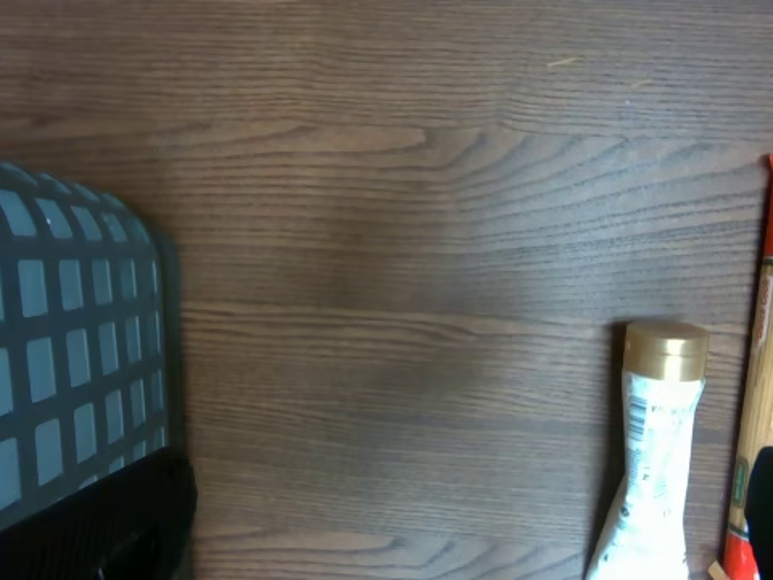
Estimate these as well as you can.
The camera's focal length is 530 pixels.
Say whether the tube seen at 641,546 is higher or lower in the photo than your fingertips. Lower.
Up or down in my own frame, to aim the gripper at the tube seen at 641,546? Down.
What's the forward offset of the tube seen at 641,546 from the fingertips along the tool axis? 14.9 cm.
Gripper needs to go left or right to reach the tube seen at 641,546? Right.
